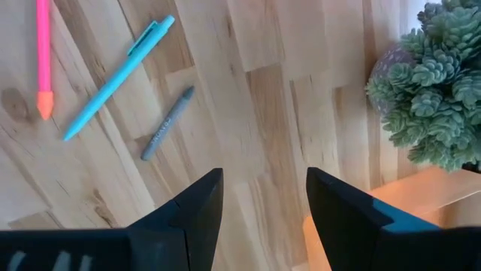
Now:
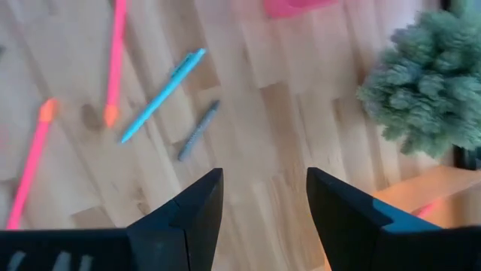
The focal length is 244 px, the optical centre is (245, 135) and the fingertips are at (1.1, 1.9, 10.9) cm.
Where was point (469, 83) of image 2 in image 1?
out of view
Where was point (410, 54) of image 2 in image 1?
[449, 44]
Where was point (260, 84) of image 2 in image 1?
[246, 67]
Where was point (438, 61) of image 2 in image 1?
out of view
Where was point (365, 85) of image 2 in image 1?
[379, 78]
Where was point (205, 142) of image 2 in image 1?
[175, 137]
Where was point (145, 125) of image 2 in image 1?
[97, 116]
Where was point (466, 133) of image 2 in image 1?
out of view
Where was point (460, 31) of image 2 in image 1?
out of view
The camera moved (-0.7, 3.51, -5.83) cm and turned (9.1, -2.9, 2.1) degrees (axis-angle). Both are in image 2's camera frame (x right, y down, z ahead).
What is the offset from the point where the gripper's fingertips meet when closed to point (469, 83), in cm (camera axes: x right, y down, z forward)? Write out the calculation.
In image 1: out of view, so can't triangulate
Depth ~ 20.1 cm
Right of the camera ~ 18.7 cm
Down from the camera ~ -4.4 cm
Offset = (right, down, depth) - fingertips = (18.7, -4.4, 20.1) - (1.1, 1.9, 10.9) = (17.6, -6.3, 9.2) cm
Would the fingertips close on that exact spot? no
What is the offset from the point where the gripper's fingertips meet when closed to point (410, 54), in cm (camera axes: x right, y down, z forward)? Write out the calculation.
In image 1: (449, 44)
Lens distortion: small
Corrected for the turn = (449, 44) rotated by (-9.1, 2.9, -2.1) degrees = (457, 76)
Parallax in x = 457 - 410 = 47 px
Pixels from centre = 457 - 245 = 212 px
Depth = (focal length * move right - pixels from centre * move ahead) / parallax = (244 * (-0.7) - 212 * (-5.83)) / 47 = (-170.8 - (-1235.96)) / 47 = 1065.16 / 47 = 22.7 cm
Right of the camera ~ 15.6 cm
Down from the camera ~ -7.7 cm
Offset = (right, down, depth) - fingertips = (15.6, -7.7, 22.7) - (1.1, 1.9, 10.9) = (14.5, -9.6, 11.8) cm
Would the fingertips close on that exact spot? no
